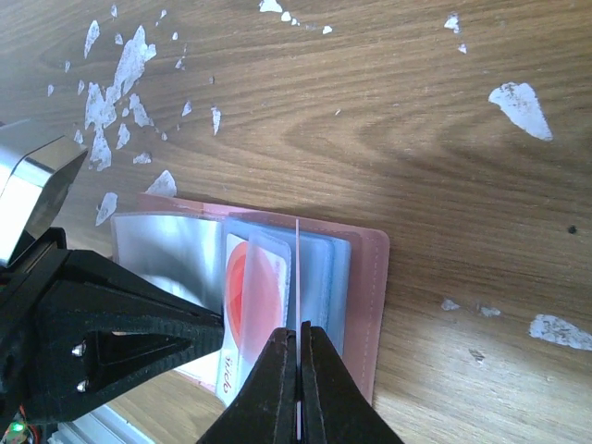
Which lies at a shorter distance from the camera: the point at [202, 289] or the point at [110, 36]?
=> point at [202, 289]
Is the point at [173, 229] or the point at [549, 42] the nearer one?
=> point at [549, 42]
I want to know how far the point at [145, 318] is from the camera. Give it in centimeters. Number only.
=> 15.9
